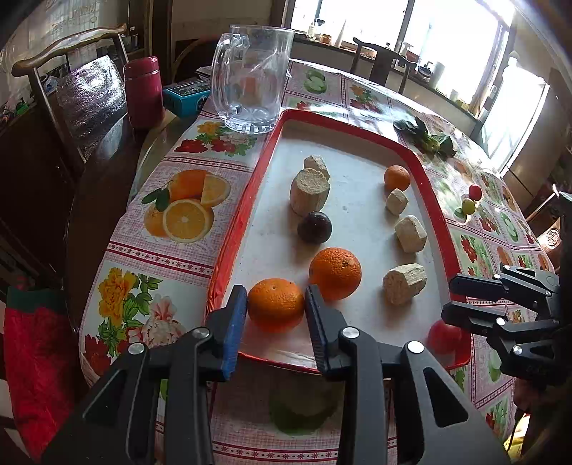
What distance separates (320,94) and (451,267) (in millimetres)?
380

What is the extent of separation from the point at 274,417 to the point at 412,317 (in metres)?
0.14

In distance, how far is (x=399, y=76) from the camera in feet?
3.42

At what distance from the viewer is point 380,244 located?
19.1 centimetres

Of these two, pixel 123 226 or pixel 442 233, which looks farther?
pixel 442 233

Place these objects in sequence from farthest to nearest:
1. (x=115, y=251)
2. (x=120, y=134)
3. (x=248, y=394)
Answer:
(x=120, y=134) > (x=115, y=251) > (x=248, y=394)

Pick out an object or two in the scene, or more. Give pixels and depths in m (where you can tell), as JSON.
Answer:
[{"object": "dark round fruit", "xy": [314, 227], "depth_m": 0.164}, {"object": "glass pitcher", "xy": [250, 79]}, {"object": "red-rimmed tray", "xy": [351, 158], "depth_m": 0.269}, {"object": "red flask", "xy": [143, 91], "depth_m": 0.261}, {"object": "small orange", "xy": [275, 304], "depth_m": 0.109}]

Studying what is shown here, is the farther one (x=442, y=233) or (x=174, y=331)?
(x=442, y=233)

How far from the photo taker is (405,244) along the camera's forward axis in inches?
7.18

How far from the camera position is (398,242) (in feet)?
0.65

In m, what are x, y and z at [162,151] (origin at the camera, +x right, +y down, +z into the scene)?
(-0.141, -0.104, 0.237)

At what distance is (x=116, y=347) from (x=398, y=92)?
1739mm

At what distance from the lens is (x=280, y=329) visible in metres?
0.11

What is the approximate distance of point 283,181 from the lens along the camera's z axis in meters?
0.22

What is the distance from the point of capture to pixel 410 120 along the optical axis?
15.73 inches

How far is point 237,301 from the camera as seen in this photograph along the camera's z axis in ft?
0.34

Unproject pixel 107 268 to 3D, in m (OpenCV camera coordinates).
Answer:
(-0.137, 0.028, 0.141)

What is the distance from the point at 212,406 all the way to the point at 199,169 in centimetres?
21.6
